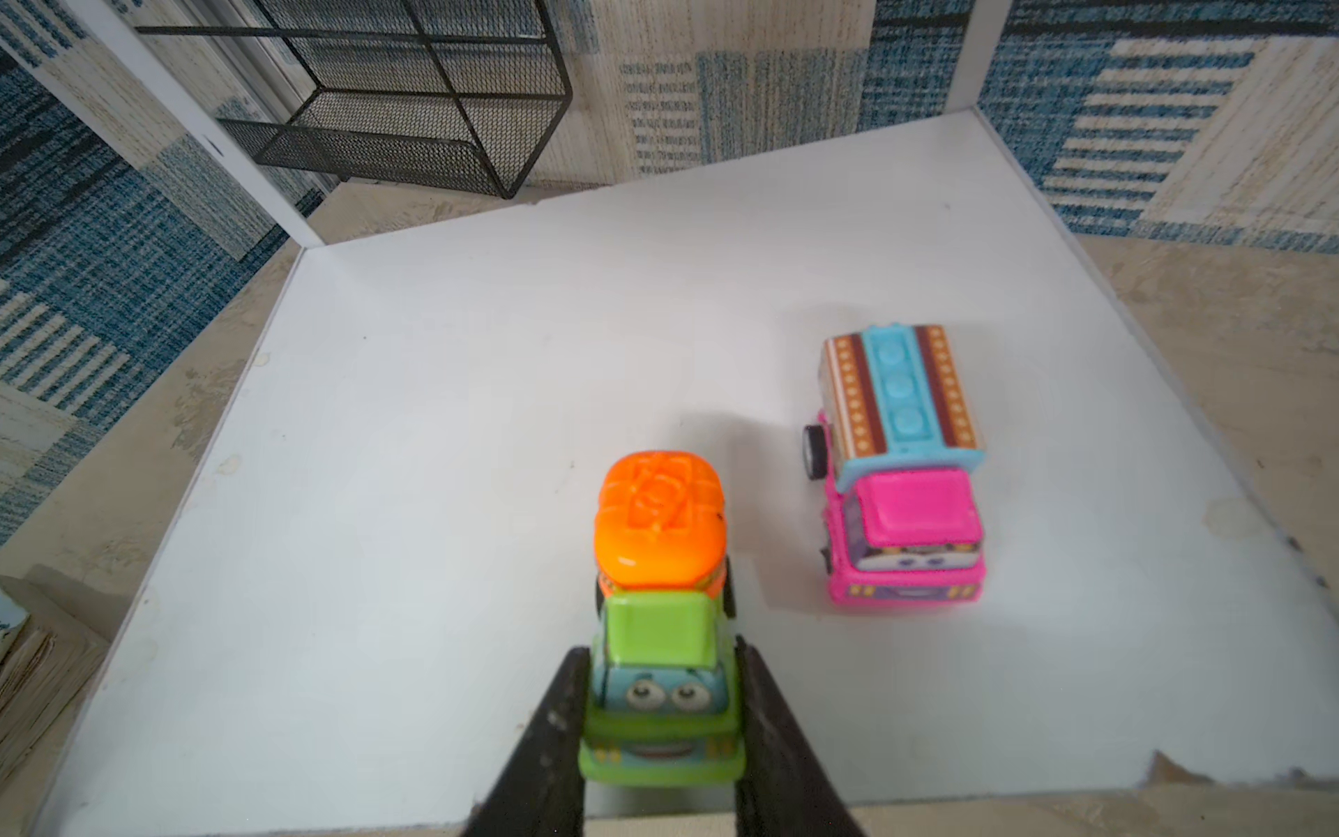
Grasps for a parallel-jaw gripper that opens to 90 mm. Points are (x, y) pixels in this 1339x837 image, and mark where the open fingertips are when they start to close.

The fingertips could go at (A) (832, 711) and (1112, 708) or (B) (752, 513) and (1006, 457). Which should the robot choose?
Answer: B

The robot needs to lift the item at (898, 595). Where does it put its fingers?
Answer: [[773, 495], [989, 478]]

